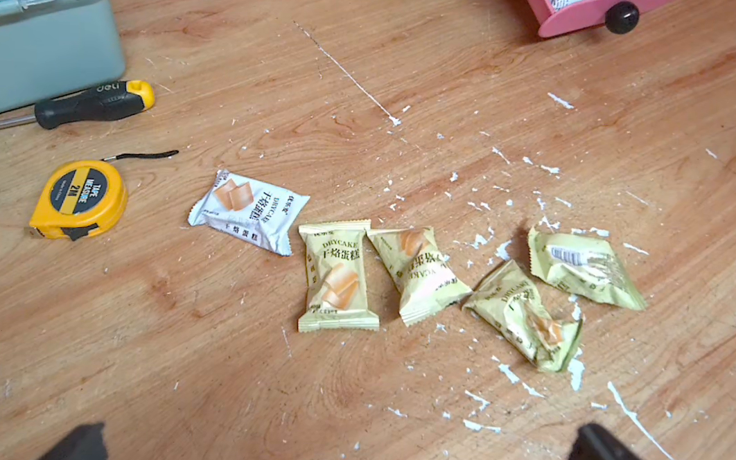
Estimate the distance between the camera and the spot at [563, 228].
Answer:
390 millimetres
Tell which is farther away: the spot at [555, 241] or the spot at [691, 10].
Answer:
the spot at [691, 10]
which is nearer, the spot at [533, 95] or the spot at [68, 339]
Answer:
the spot at [68, 339]
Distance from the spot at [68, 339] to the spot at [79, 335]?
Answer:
6 millimetres
